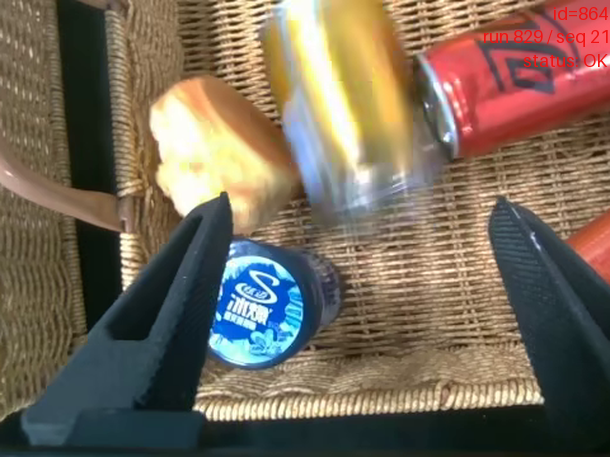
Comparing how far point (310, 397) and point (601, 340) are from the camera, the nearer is point (601, 340).
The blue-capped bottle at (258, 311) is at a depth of 0.157 meters.
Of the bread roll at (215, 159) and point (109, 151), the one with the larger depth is point (109, 151).
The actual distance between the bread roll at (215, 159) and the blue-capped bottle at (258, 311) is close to 0.067 meters.
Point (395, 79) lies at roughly 0.182 meters from the camera.
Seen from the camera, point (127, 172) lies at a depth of 0.197 meters.
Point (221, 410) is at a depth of 0.176 meters.
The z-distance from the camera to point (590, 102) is 0.171 meters.
